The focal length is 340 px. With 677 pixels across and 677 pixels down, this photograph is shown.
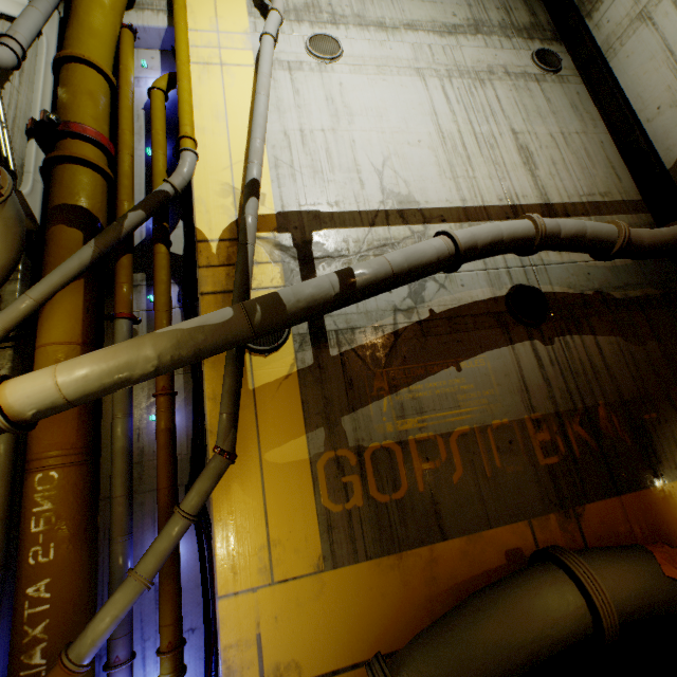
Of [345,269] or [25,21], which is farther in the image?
[25,21]

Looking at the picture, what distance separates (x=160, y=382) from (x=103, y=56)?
247 inches

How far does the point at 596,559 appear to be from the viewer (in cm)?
392

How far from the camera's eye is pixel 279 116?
6.58 meters

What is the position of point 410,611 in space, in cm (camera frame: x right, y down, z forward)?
(93, 352, 435)

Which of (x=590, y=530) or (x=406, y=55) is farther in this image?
(x=406, y=55)

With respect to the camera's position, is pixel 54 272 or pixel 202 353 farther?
pixel 54 272

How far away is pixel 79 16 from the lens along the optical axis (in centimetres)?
605

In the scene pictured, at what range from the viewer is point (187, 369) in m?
5.27

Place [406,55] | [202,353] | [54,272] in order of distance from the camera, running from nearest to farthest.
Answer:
[202,353]
[54,272]
[406,55]

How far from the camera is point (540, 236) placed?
5.04 meters

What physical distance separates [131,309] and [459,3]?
10907 millimetres

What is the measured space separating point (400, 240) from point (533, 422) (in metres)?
3.78

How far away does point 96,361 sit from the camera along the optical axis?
140 inches

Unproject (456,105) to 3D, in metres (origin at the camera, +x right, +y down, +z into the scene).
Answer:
(2.61, -5.16, 7.49)

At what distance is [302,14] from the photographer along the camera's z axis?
761 cm

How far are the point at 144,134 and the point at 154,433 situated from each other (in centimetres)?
561

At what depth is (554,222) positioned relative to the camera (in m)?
5.20

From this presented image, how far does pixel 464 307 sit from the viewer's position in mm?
5902

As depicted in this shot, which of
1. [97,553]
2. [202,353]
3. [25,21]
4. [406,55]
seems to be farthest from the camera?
[406,55]

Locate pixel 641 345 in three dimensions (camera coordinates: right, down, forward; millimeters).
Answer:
(5603, 127, 6258)

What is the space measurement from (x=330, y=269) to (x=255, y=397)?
7.97 feet

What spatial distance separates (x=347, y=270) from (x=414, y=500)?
334 centimetres
